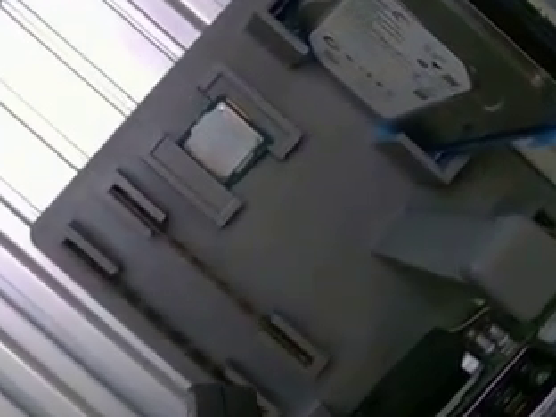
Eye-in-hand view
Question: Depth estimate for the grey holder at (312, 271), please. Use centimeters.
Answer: 38.1 cm.

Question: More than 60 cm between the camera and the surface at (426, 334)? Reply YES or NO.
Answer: NO.

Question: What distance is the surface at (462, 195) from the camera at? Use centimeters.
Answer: 39.4 cm.

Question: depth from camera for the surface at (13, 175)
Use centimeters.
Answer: 36.1 cm.

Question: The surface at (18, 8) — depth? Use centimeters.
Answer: 35.9 cm.

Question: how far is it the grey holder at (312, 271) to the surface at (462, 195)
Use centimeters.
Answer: 9.0 cm.

